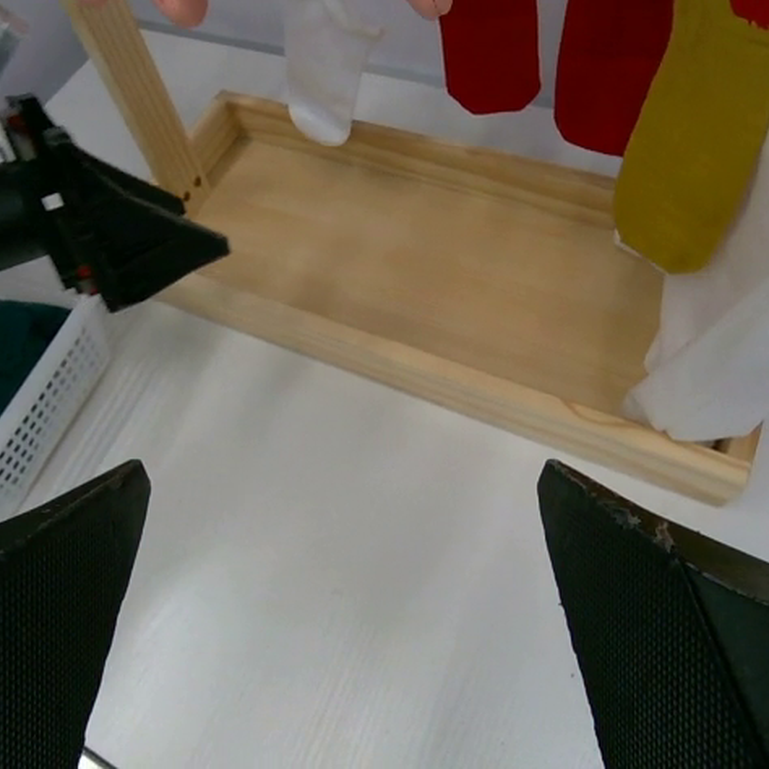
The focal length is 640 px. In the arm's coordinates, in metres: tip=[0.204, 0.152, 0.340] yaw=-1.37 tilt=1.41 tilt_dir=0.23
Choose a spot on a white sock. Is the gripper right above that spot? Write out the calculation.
White sock: at (330, 46)
Spot straight below the gripper: (415, 660)
Gap right in the image ≈ -0.037 m
Gap up in the image ≈ 0.412 m
Image right, in the arm's axes = (cos(yaw), sin(yaw)) = (cos(-1.37), sin(-1.37)) = (0.199, -0.980)
Image up, in the arm's axes = (-sin(yaw), cos(yaw)) = (0.980, 0.199)
Move = gap right × image right + gap up × image up = -0.037 × (0.199, -0.980) + 0.412 × (0.980, 0.199) = (0.396, 0.118) m
New position = tip + move = (0.204, 0.152) + (0.396, 0.118) = (0.600, 0.270) m
Length of the move = √(0.396² + 0.118²) = 0.413 m
Lined up (within 0.02 m)? 0.413 ≥ 0.02, so no
